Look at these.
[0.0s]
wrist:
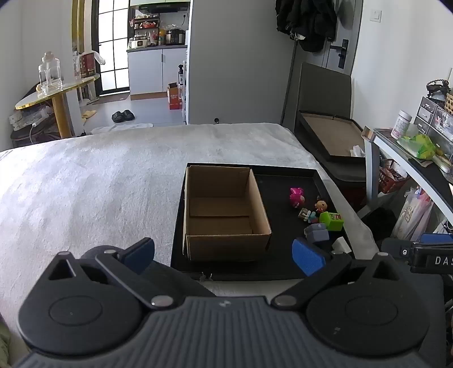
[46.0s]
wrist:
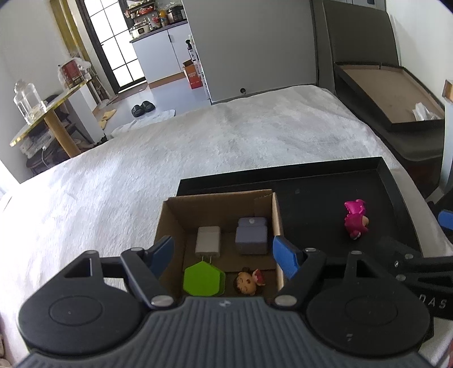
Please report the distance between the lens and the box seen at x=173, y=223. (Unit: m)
0.303

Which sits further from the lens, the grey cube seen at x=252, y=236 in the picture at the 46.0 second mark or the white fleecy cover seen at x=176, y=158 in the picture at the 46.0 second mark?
white fleecy cover

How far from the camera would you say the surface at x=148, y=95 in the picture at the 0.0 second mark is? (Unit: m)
2.587

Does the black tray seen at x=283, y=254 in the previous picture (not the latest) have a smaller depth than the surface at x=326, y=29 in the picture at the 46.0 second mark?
Yes.

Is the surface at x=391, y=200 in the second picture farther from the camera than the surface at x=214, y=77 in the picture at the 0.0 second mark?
No.

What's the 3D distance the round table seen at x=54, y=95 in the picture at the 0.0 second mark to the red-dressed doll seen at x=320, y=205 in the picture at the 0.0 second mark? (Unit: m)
1.160

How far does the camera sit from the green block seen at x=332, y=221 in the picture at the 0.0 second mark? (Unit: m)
0.457

